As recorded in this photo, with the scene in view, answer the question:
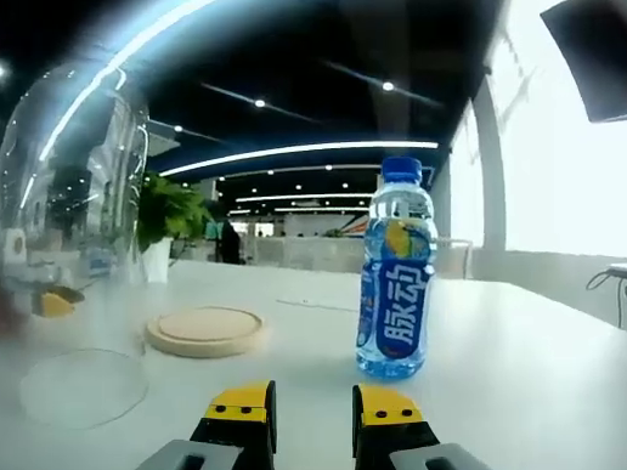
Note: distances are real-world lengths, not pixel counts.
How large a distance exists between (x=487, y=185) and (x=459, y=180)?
1187 mm

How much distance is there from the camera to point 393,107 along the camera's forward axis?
10.220 feet

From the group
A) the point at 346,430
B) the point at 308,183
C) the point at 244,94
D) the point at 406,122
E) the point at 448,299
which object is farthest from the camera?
the point at 308,183

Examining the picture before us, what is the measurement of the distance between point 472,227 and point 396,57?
210.5cm

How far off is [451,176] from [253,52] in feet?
10.95

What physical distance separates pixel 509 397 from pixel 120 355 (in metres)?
0.38

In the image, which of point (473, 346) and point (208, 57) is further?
point (208, 57)

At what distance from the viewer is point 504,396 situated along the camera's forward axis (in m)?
0.14

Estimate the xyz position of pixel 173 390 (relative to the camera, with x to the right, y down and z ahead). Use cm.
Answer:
(-11.5, 12.2, 15.8)

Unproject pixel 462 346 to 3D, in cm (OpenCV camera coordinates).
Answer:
(19.0, 13.8, 26.7)

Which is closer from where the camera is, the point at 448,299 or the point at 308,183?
the point at 448,299

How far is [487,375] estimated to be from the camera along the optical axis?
0.18m

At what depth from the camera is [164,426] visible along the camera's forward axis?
0.11 meters

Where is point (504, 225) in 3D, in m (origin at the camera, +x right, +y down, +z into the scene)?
(1.580, -0.123, 1.716)

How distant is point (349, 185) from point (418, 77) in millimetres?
2668

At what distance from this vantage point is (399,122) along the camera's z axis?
3.42 meters

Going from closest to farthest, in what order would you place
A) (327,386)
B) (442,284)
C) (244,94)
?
(327,386), (442,284), (244,94)

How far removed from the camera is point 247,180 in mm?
4935

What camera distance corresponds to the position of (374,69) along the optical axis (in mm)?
2458

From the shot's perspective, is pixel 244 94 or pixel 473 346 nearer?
pixel 473 346

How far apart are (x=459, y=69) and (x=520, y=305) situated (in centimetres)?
299.0

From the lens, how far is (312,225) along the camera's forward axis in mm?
4841

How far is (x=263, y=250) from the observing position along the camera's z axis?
3.02 m
